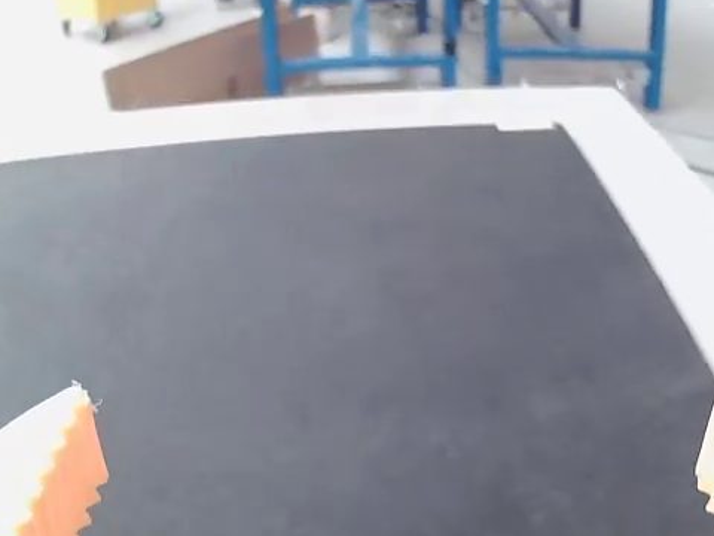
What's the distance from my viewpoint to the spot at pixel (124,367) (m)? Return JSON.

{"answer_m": 0.557}

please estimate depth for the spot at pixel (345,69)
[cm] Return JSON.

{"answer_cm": 313.1}

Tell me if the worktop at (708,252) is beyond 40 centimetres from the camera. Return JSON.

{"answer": true}

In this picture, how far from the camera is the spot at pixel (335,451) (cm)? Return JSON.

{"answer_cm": 47.5}

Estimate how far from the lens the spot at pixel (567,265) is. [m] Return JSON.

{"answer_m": 0.646}

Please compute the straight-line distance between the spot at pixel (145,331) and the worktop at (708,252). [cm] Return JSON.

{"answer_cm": 47.4}

